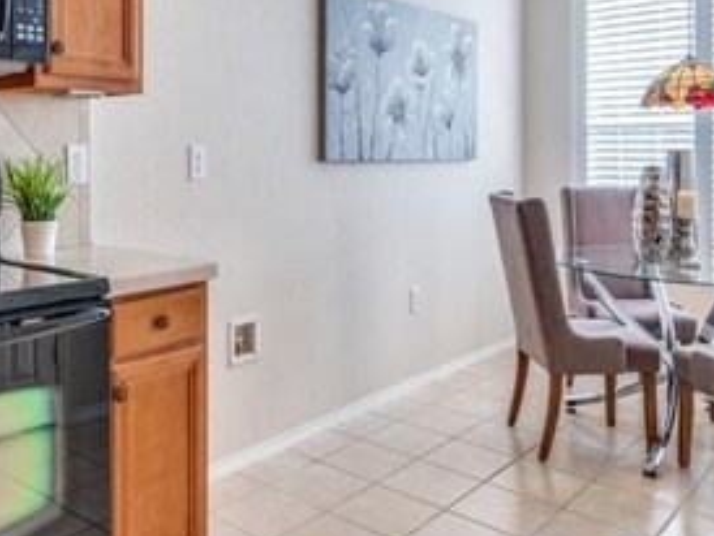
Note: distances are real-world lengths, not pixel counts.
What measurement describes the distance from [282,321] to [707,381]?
5.06 ft

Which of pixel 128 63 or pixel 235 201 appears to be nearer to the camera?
pixel 128 63

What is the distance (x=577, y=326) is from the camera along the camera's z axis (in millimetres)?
3183

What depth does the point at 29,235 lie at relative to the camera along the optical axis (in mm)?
1994

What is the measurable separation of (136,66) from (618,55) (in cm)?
327

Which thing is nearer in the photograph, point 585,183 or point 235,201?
point 235,201

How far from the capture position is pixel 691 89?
3028mm

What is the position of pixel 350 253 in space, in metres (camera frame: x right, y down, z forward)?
(-0.05, -0.08, 3.50)

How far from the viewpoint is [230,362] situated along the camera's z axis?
115 inches

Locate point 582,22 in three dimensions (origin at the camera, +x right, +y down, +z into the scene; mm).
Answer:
(1320, -1484, 4594)

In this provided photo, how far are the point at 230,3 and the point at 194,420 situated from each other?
1531mm

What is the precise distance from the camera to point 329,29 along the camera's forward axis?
10.4ft

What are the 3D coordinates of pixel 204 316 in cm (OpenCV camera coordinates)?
(-42, 12, 209)

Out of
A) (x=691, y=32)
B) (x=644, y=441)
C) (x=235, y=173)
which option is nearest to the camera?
(x=235, y=173)

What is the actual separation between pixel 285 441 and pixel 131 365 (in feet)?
4.71

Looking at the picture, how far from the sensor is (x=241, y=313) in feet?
9.65

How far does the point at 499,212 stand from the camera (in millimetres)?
3213

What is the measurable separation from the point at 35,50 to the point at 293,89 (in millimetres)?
1412

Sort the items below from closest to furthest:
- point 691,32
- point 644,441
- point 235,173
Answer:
point 235,173, point 644,441, point 691,32

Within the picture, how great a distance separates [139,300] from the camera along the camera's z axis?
6.20 ft

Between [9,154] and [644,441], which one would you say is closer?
[9,154]

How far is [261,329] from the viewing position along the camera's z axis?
3051 millimetres

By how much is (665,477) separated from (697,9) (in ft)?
8.17
